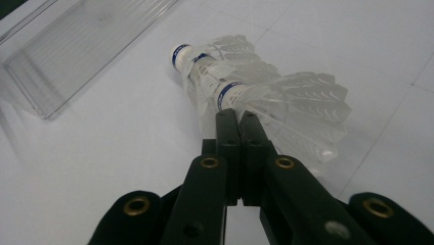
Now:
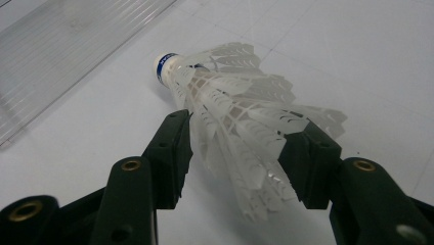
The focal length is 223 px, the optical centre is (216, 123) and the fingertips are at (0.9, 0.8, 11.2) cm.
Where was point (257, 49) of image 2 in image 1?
[255, 31]
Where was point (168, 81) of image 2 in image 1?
[180, 69]
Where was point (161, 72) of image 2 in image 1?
[175, 62]
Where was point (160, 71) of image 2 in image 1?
[174, 61]
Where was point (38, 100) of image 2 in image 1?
[76, 81]
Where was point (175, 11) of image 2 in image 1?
[186, 2]
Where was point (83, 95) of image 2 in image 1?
[111, 75]
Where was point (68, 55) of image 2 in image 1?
[98, 44]
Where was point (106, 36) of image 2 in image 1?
[128, 26]
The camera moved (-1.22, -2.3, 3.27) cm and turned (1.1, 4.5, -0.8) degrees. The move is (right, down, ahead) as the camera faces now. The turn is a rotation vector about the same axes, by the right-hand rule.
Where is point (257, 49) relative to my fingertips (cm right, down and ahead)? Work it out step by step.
Same point in image 1: (255, 31)
Lens distortion: small
Corrected for the turn = (255, 31) rotated by (-1.1, -4.5, 0.8) degrees = (238, 37)
Disparity in x = 238 - 257 = -19 px
Pixels from centre = 238 - 216 = 22 px
Depth = (focal length * move right - pixels from centre * move ahead) / disparity = (223 * (-1.22) - 22 * 3.27) / (-19) = (-272.06 - 71.94) / (-19) = -344 / (-19) = 18.1 cm
Right of the camera = (x - centre x) * depth / focal length = (257 - 216) * 18.1 / 223 = 3.3 cm
Down from the camera = (y - centre y) * depth / focal length = (49 - 123) * 18.1 / 223 = -6.0 cm
Offset = (right, down, depth) - fingertips = (3.3, -6.0, 18.1) - (0.9, 0.8, 11.2) = (2.4, -6.8, 6.9) cm
If I closed now, would that point be between the fingertips? no
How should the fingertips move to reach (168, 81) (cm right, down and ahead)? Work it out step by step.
Same point in image 1: (180, 69)
Lens distortion: small
Corrected for the turn = (180, 69) rotated by (-1.1, -4.5, 0.8) degrees = (163, 72)
Disparity in y = 72 - 81 = -9 px, too small to triangulate
Depth ~ 16.5 cm
Right of the camera = (x - centre x) * depth / focal length = (168 - 216) * 16.5 / 223 = -3.6 cm
Down from the camera = (y - centre y) * depth / focal length = (81 - 123) * 16.5 / 223 = -3.1 cm
Offset = (right, down, depth) - fingertips = (-3.6, -3.1, 16.5) - (0.9, 0.8, 11.2) = (-4.5, -3.9, 5.3) cm
If I closed now, would that point be between the fingertips? no
